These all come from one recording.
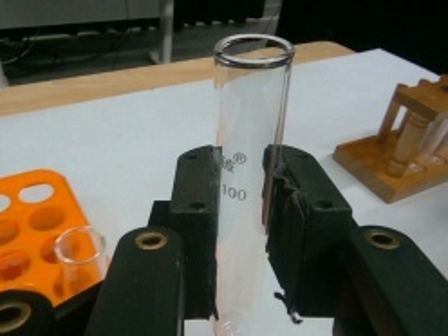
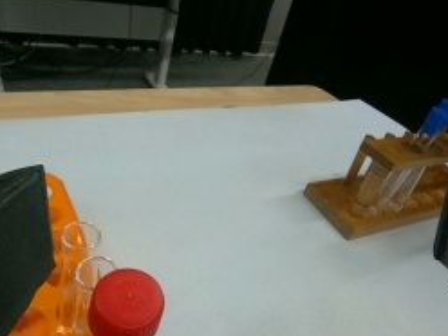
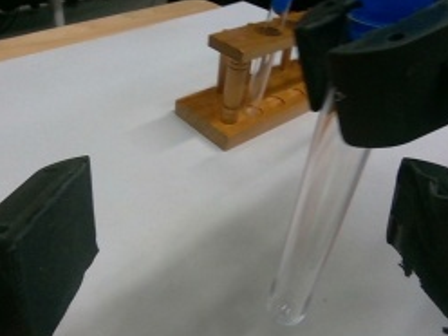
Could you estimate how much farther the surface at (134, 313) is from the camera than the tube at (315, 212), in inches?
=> 3.8 in more distance.
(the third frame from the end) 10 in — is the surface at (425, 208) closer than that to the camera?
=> No
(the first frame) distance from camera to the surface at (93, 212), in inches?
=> Maybe 10.5 in.
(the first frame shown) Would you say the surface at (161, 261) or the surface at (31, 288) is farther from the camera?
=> Farther: the surface at (31, 288)
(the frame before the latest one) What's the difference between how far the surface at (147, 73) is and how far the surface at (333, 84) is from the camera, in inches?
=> 25.1 in farther.
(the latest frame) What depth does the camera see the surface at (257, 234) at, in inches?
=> It's about 10.1 in away.
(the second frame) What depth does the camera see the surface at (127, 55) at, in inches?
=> Its depth is about 87.3 in.
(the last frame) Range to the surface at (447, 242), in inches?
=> Maybe 2.9 in.
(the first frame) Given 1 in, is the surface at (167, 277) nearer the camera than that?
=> No
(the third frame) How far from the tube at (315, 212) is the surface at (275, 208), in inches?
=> roughly 6.8 in
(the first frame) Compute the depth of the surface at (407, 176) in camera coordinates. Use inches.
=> Close to 13.0 in.
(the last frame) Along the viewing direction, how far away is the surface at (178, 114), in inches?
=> Depth: 13.7 in.
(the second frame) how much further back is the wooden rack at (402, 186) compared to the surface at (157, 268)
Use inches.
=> Around 4.3 in deeper.
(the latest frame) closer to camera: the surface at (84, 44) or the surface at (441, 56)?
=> Going with the surface at (441, 56).
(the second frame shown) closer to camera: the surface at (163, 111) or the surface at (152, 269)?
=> The surface at (152, 269) sits closer.
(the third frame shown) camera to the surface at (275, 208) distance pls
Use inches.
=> Roughly 10.9 in.
